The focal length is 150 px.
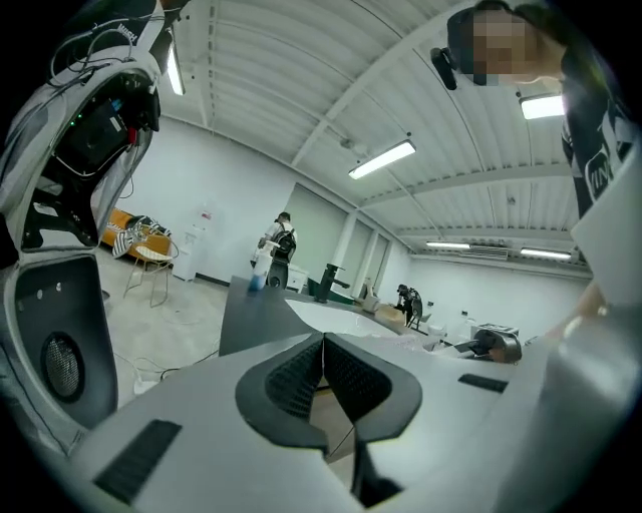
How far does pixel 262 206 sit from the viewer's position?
2.805 metres

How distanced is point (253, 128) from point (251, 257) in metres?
2.436

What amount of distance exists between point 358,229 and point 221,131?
3.882 meters

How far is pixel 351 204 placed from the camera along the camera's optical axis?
12.268 ft

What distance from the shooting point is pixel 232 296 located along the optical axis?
352 mm

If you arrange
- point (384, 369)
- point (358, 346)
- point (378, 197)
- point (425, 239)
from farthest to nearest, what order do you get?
1. point (425, 239)
2. point (378, 197)
3. point (358, 346)
4. point (384, 369)

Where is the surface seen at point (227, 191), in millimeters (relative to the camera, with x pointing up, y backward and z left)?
(1257, -2436, 1731)

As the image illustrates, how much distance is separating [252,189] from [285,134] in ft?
3.915

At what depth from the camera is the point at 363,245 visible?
4.188 metres

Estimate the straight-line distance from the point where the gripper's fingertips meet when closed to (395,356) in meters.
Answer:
0.052

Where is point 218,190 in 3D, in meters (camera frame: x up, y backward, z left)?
(1.260, -2.349, 1.875)

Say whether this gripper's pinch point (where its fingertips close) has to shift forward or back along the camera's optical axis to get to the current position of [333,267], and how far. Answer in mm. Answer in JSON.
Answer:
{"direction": "forward", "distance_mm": 593}

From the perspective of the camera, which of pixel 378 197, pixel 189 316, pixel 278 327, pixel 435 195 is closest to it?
pixel 278 327

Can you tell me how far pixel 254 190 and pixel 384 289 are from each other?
434.3 cm

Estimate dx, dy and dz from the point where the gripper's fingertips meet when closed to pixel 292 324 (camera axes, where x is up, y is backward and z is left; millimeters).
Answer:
(-97, -220, 71)

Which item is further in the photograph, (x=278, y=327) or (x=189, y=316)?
(x=189, y=316)

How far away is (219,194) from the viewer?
2371 millimetres

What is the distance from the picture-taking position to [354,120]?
1.581m

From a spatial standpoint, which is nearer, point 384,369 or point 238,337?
point 384,369

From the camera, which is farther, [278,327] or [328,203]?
[328,203]

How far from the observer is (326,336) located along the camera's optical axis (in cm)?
9.9

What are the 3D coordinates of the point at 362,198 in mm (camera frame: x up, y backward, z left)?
(1480, -3500, -1044)

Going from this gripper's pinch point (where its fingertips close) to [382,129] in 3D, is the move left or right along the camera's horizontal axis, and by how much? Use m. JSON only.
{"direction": "right", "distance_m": 0.827}

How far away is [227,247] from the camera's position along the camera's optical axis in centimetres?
255.5

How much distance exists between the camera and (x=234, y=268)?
8.714ft

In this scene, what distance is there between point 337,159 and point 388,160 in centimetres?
109.3

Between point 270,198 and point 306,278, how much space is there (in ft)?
5.755
